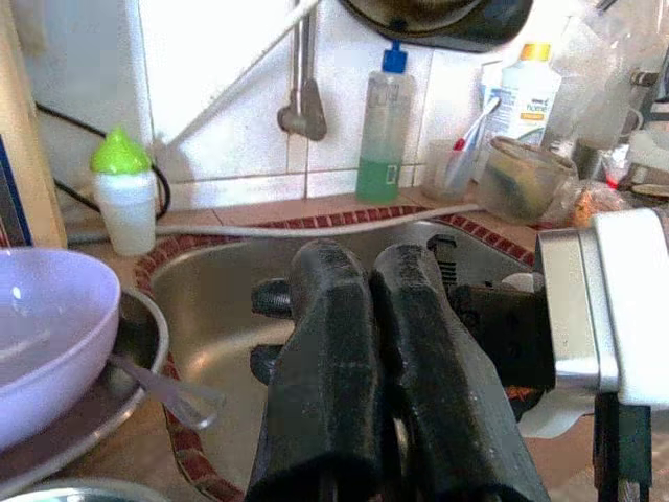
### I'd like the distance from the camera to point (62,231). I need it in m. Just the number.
0.343

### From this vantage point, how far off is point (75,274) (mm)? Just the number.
266

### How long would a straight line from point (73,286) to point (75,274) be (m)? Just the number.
0.007

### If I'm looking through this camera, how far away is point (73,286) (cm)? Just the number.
26.4

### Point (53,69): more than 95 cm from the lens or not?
no

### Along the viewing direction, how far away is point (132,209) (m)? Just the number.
0.375

